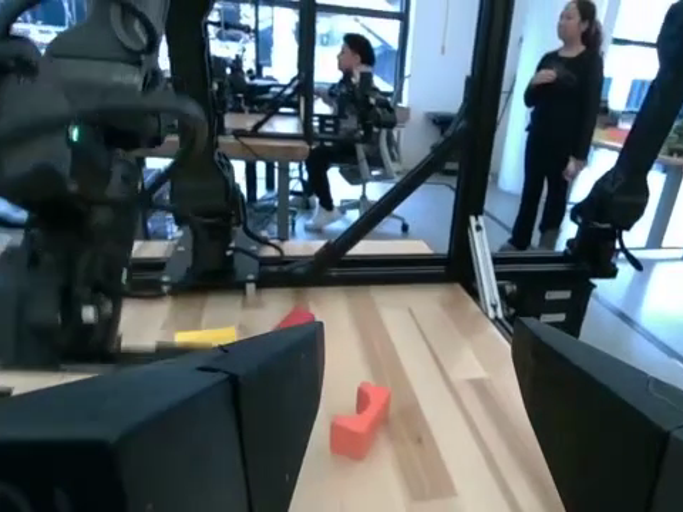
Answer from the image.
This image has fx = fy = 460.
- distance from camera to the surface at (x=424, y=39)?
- approx. 178.3 inches
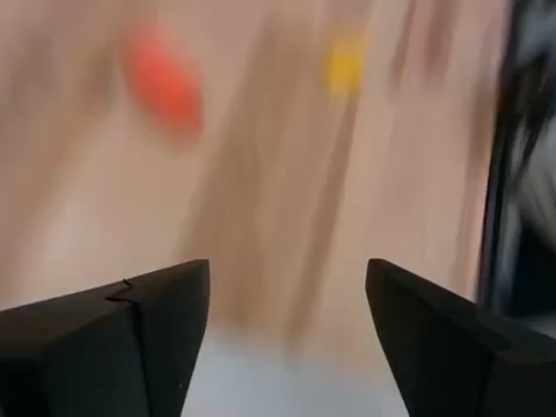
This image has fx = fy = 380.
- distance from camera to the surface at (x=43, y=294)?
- approx. 9.0 inches
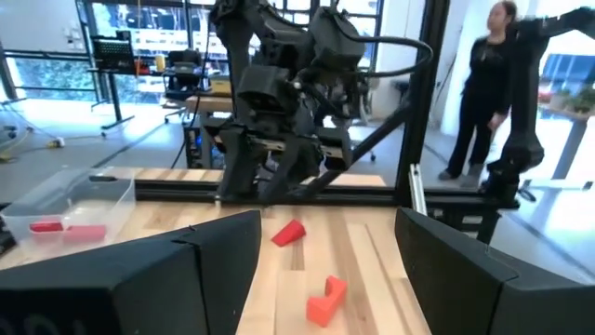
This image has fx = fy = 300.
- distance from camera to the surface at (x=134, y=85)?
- approx. 163.8 inches
